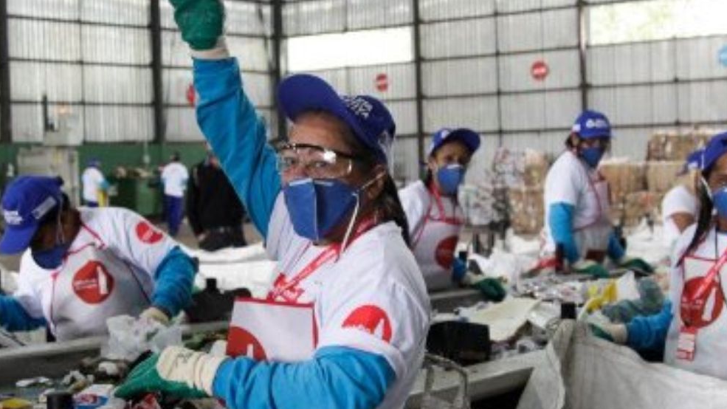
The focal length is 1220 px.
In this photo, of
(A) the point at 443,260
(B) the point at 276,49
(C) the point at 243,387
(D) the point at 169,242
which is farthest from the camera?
(B) the point at 276,49

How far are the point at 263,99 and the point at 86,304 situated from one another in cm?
2168

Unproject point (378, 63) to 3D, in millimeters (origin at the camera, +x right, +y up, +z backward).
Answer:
(315, 2881, -24936)

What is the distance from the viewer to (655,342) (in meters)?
4.38

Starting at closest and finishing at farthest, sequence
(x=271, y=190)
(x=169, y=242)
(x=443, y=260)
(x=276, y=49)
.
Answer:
(x=271, y=190), (x=169, y=242), (x=443, y=260), (x=276, y=49)

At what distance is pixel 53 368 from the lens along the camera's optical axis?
4282mm

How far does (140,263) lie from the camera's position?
15.8 ft

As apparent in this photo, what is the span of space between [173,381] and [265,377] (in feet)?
1.08

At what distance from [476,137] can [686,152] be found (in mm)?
12747

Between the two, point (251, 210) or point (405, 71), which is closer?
point (251, 210)

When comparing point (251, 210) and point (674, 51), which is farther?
point (674, 51)

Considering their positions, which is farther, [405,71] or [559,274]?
[405,71]

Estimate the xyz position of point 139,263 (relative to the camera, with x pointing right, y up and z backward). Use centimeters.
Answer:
(-89, -24, -482)

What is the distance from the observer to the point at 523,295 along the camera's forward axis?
5.60 meters

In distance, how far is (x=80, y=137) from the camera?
19928 millimetres

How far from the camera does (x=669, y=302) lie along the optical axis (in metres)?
4.73

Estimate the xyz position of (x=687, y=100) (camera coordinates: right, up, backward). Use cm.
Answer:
(567, 182, -2134)

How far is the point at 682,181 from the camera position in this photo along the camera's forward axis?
8062 millimetres

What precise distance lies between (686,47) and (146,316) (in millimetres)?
18342

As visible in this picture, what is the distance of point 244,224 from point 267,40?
10.5m

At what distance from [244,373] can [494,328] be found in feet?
8.57

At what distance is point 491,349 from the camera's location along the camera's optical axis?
4.17 meters

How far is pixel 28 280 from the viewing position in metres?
5.14
